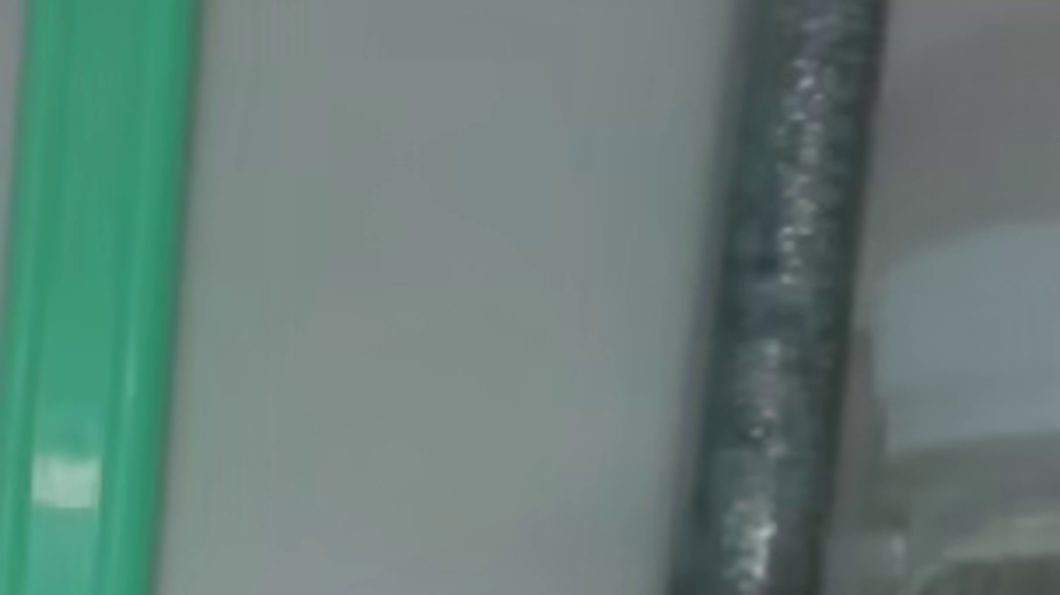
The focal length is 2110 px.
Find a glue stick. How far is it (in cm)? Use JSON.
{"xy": [781, 313], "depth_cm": 20.2}
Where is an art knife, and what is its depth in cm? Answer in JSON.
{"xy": [103, 208], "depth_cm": 20.2}
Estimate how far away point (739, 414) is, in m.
0.201
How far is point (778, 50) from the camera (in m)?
0.206
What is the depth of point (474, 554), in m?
0.203
